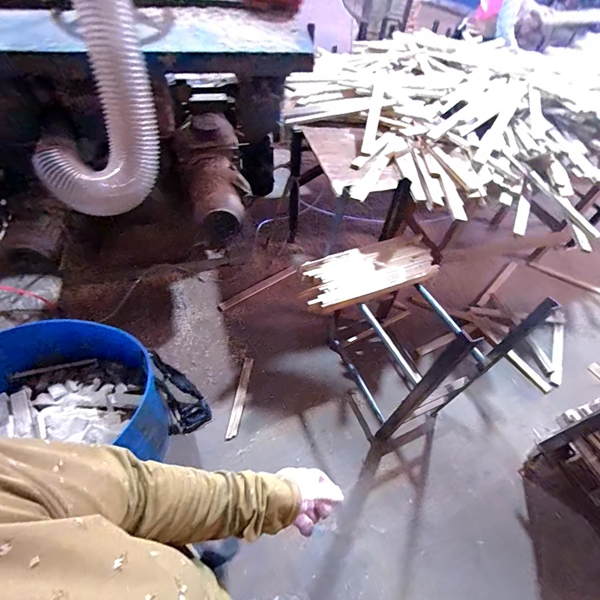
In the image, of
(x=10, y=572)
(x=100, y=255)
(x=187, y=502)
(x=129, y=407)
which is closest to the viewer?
(x=10, y=572)

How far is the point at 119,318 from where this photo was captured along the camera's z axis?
1645 millimetres

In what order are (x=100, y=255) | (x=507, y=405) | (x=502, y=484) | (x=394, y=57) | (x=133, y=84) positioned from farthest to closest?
(x=394, y=57)
(x=100, y=255)
(x=507, y=405)
(x=502, y=484)
(x=133, y=84)

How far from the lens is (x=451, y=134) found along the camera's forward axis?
4.295 ft

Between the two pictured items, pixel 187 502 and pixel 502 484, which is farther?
pixel 502 484

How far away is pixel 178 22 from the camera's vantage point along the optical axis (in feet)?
3.178

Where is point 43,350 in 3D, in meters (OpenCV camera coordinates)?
(-0.881, 0.174, 1.092)

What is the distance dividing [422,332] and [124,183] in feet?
4.574

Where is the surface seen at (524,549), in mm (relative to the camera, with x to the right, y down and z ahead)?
(785, 872, 1109)

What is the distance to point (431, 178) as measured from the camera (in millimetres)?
1226

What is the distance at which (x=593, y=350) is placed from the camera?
1.769 meters

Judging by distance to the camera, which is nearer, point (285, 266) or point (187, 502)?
point (187, 502)

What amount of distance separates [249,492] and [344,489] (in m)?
0.923

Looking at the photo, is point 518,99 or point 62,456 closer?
point 62,456

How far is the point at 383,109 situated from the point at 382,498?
1618 millimetres

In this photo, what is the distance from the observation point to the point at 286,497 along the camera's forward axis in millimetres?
427

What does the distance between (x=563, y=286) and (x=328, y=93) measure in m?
1.940

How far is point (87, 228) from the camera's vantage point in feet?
5.085

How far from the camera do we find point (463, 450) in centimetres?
133.8

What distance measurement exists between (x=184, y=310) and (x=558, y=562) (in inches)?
72.46

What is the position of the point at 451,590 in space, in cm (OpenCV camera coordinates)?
(48.1, 92.5, 101.1)

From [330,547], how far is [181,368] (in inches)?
36.02

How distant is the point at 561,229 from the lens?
1.812 m
